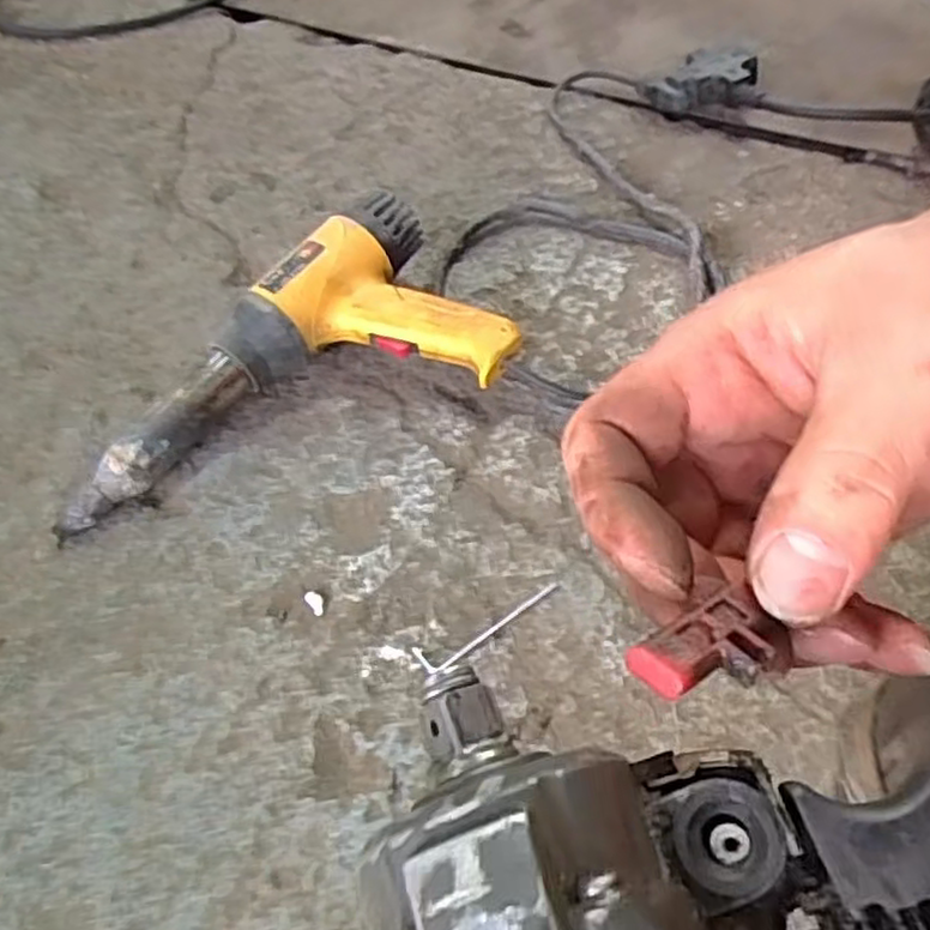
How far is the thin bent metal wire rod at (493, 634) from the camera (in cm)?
45.7
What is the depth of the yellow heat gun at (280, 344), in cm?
52.3
